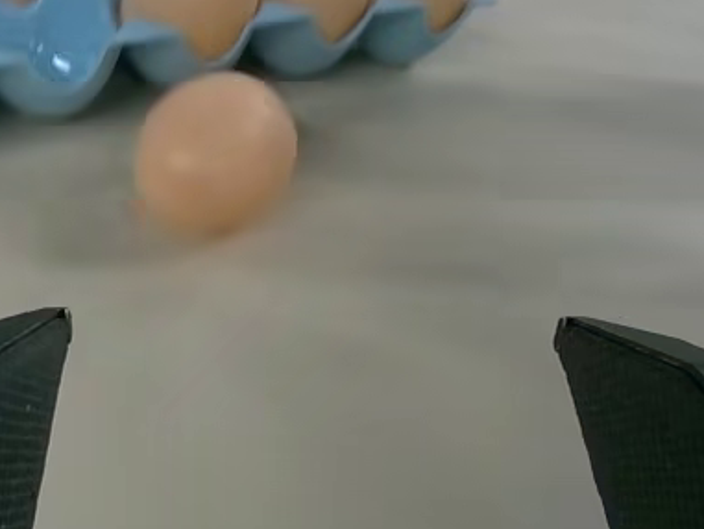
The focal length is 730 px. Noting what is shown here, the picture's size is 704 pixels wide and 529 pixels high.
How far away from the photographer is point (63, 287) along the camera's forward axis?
0.175m

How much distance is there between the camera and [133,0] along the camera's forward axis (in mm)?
222

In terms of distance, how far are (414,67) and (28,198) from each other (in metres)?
0.159

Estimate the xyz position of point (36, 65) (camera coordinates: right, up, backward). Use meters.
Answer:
(-0.094, 0.059, -0.207)

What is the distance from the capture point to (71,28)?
0.217 meters

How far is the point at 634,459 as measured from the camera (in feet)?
0.286

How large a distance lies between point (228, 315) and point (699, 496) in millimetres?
122

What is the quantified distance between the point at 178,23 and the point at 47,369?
0.524ft

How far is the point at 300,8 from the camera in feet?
0.780

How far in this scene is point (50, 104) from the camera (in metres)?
0.211

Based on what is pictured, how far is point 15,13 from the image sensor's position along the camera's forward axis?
212mm

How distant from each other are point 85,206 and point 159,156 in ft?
0.115

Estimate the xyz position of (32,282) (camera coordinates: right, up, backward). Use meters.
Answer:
(-0.080, -0.004, -0.174)

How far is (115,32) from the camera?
8.76 inches

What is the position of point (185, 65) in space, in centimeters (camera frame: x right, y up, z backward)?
(-5.3, 6.3, -22.7)

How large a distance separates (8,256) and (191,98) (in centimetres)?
6.3

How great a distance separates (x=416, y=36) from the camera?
0.887 ft
